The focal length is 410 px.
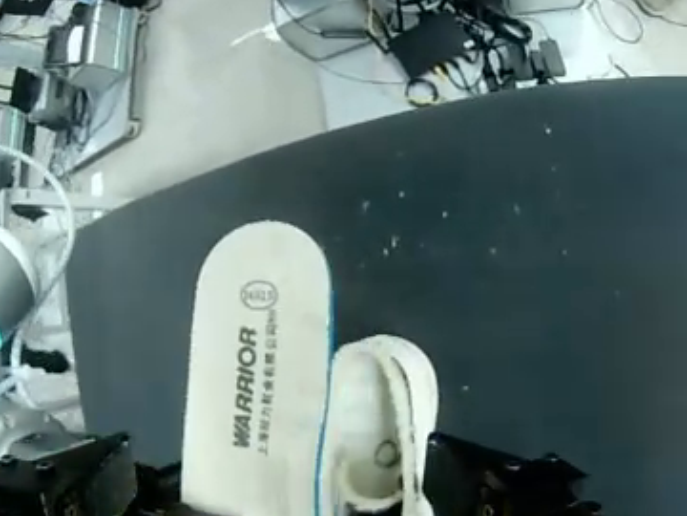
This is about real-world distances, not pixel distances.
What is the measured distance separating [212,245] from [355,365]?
202 millimetres

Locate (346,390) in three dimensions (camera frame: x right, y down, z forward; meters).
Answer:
(0.004, 0.095, 0.282)

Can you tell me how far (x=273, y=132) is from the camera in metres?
1.262

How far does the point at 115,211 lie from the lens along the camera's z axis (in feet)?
1.579

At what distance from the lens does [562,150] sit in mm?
252

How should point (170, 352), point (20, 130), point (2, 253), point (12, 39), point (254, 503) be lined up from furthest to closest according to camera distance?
1. point (20, 130)
2. point (12, 39)
3. point (170, 352)
4. point (2, 253)
5. point (254, 503)

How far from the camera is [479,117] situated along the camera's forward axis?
280 millimetres

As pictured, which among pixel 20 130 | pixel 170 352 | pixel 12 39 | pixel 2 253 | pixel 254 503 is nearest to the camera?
pixel 254 503

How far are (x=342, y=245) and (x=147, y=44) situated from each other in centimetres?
192.3

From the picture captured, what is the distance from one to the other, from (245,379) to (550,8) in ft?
3.637

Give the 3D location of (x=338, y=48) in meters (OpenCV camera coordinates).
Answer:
(0.008, -0.585, 1.026)

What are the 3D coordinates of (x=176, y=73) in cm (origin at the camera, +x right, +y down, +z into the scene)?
(-68.2, -82.1, 151.4)

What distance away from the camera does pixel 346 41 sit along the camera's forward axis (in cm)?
98.9

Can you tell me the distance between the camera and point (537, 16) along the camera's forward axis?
81.4cm

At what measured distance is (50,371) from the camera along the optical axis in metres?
0.988

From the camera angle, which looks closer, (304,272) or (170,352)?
(304,272)

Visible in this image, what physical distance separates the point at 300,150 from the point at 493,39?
2.646ft

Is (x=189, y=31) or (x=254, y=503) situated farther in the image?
(x=189, y=31)

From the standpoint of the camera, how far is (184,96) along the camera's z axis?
4.854 ft

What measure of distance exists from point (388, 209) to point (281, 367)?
7.42 inches

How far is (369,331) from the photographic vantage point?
315 mm

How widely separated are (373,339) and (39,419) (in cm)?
26.5

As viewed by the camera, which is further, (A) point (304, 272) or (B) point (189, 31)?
(B) point (189, 31)
